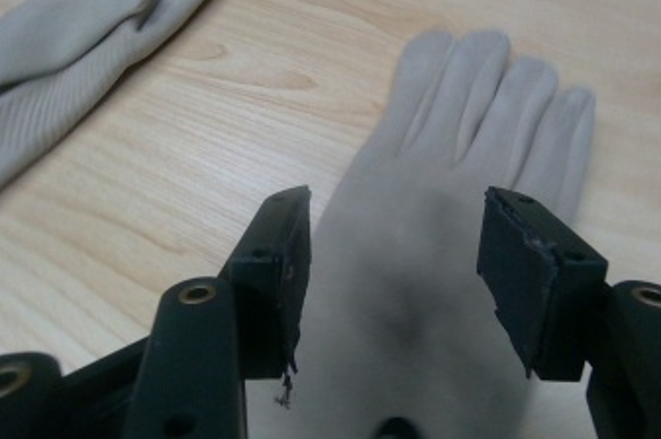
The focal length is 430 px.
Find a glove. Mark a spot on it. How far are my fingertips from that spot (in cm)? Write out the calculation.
Where the fingertips would meet: at (388, 228), depth ~ 11.2 cm
Glove: at (24, 81), depth ~ 18.8 cm
Ahead = object depth - fingertip depth = 18.8 - 11.2 = 7.6 cm
Right of the fingertips ~ -15.6 cm
Down from the fingertips ~ -6.1 cm
Straight-line distance = sqrt(ahead**2 + right**2 + down**2) = sqrt(7.6**2 + (-15.6)**2 + (-6.1)**2) = 18.4 cm
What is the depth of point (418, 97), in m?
0.186
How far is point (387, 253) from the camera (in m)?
0.143
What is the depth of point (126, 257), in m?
0.158
